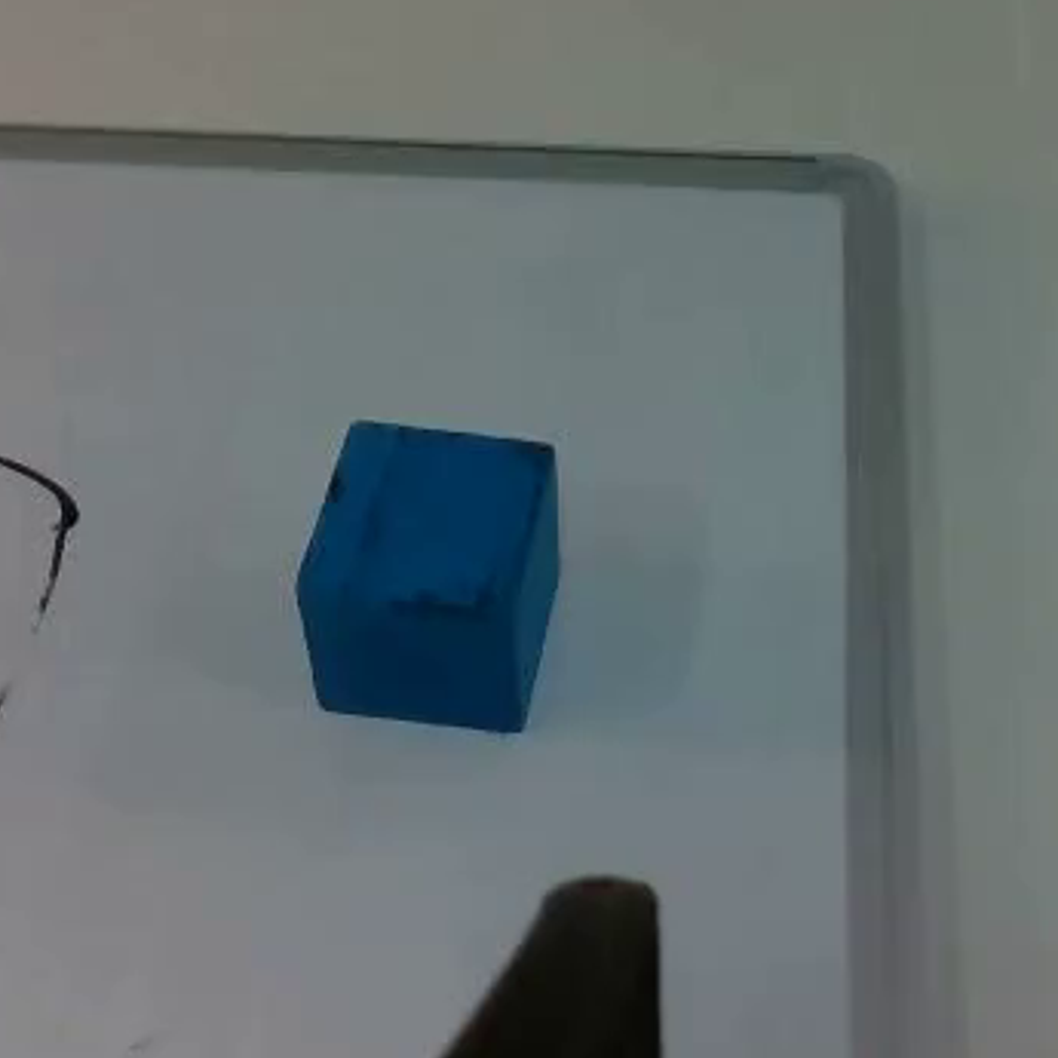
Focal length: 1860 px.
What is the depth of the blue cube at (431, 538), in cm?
44.1
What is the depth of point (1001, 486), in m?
0.508
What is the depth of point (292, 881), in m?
0.420
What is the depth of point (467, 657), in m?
0.422
